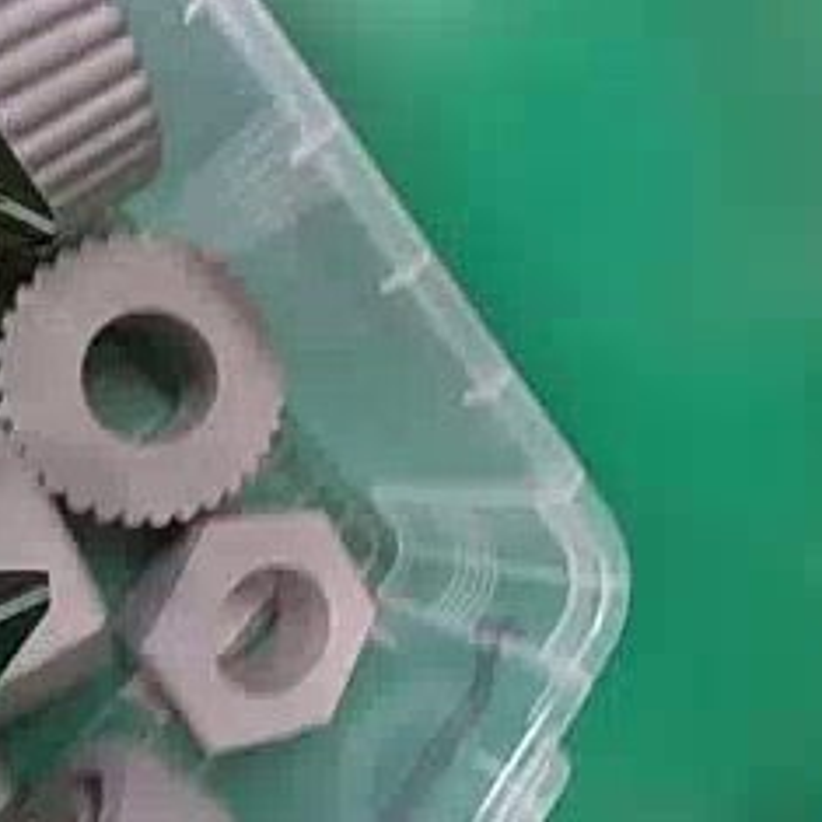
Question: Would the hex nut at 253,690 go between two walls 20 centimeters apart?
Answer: yes

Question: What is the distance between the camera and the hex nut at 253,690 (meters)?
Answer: 0.298

